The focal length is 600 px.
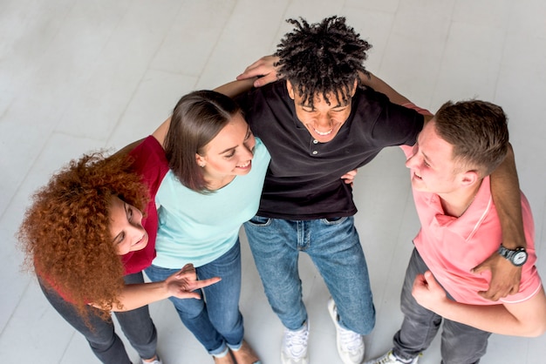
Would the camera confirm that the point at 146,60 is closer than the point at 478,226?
No

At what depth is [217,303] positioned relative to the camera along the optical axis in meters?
2.23

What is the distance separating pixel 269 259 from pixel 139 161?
2.03 ft

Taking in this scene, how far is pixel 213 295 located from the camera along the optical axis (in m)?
2.22

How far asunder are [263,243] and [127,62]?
5.58 feet

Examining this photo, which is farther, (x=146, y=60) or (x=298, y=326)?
(x=146, y=60)

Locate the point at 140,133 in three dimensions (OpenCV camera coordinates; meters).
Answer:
(-0.68, -0.25, 3.11)

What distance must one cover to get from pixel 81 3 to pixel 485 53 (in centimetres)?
237

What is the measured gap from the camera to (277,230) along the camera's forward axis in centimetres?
215

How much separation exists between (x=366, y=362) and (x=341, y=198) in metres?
0.74

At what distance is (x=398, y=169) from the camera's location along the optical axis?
2.87 meters

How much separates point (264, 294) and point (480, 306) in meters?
1.13

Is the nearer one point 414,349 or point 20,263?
point 414,349

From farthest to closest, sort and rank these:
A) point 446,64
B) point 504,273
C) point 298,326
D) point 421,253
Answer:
point 446,64 > point 298,326 > point 421,253 > point 504,273

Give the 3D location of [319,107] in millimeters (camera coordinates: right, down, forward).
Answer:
(131, -210, 1696)

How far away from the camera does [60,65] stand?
342 centimetres

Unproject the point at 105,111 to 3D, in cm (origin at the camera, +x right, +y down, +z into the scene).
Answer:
(-89, -38, 321)

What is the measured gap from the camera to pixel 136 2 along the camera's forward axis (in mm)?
3619

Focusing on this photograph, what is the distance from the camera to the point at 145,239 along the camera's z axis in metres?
1.78

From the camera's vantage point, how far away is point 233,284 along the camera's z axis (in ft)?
7.25

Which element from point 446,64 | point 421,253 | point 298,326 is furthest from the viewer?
point 446,64

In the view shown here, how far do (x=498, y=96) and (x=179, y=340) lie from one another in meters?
1.94

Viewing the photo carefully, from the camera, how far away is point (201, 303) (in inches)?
89.1
